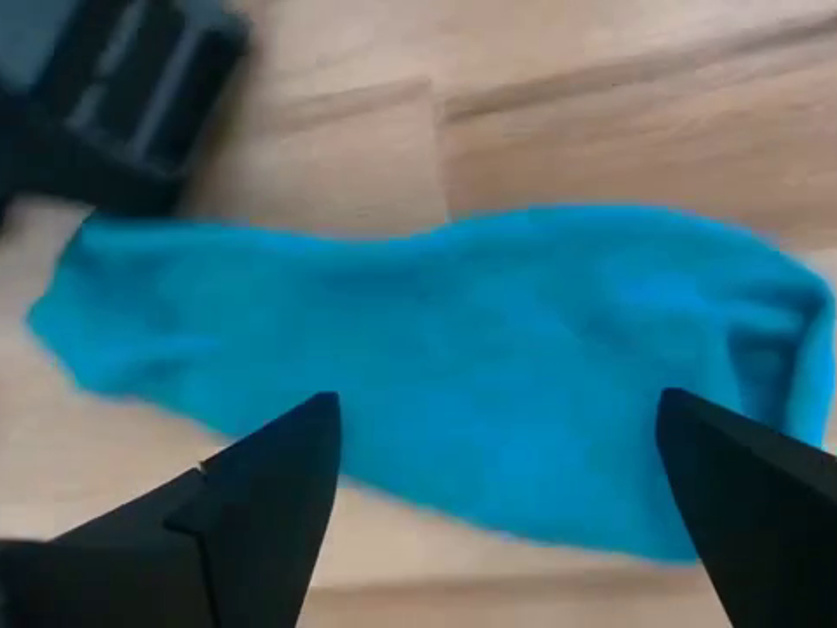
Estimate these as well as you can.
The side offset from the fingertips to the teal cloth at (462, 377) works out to 8 mm to the left.
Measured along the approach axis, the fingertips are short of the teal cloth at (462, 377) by 11 mm.
